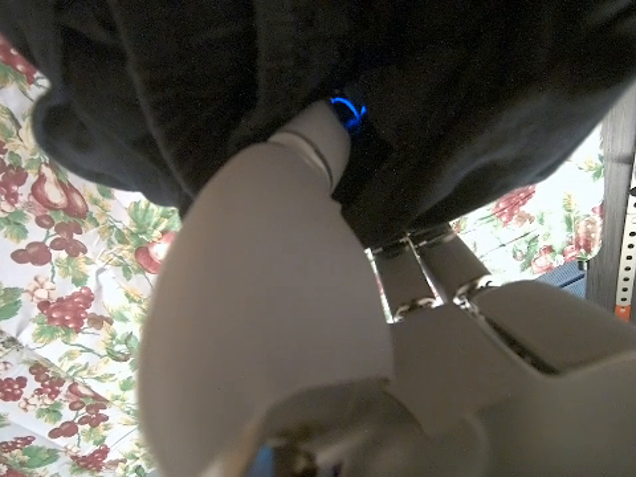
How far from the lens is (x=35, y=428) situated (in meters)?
0.623

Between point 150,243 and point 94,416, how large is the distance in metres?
0.480

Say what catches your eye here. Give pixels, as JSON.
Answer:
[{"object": "shorts", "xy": [281, 80]}]

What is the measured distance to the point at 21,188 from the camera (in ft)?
1.525

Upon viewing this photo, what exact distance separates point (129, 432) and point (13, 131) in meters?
0.653

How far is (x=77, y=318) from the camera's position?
560mm

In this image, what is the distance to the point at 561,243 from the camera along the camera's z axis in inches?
26.60

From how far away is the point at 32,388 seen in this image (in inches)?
23.52

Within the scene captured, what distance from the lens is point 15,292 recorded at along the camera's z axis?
0.509 meters

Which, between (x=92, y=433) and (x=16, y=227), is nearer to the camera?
(x=16, y=227)

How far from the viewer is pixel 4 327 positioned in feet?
1.682

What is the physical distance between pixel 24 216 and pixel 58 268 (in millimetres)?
97

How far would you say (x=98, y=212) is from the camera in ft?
1.571

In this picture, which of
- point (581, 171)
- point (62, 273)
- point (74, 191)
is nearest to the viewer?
point (74, 191)

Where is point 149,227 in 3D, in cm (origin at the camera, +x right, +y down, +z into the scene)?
(-28.2, -1.7, 48.1)

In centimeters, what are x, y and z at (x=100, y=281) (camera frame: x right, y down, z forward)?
(-42.5, 7.8, 55.5)

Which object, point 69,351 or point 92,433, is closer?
point 69,351

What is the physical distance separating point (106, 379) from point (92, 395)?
91 millimetres
